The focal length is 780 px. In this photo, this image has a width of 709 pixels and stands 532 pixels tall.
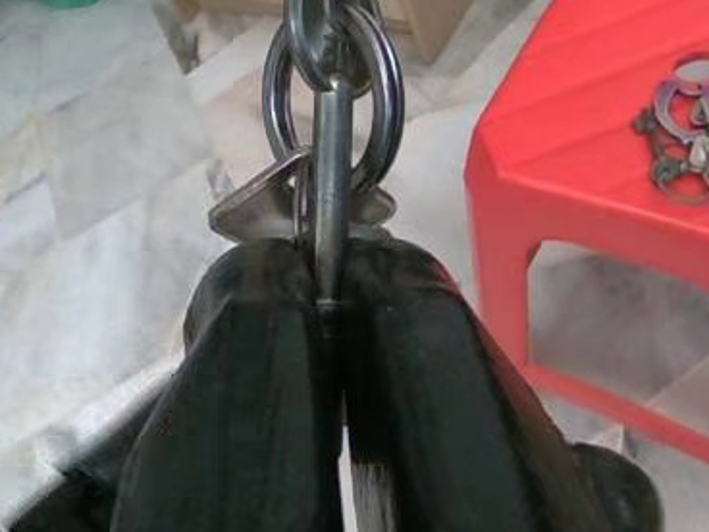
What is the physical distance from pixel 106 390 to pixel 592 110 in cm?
82.9

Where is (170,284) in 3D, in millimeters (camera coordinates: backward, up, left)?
(-1197, -29, 288)

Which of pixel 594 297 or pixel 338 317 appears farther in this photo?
pixel 594 297

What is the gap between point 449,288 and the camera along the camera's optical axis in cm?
7.8

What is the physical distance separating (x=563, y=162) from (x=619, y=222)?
0.061 meters

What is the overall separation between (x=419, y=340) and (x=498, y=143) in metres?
0.549

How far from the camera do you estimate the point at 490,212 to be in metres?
0.615

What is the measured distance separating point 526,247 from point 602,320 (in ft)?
1.255

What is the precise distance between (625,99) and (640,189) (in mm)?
82

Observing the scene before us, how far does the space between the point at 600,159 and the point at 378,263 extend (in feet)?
1.686

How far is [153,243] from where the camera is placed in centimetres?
125.0

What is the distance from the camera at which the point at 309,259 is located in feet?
0.289

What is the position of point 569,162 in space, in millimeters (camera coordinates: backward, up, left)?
(-569, 74, -153)

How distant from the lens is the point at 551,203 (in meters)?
0.564

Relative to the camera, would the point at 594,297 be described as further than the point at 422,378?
Yes

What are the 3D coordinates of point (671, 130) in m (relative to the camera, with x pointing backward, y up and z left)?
(-0.543, 0.093, -0.215)

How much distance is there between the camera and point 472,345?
69 millimetres

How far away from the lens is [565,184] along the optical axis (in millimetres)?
560

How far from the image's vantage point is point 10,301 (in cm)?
129.1

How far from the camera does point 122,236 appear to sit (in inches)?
50.48
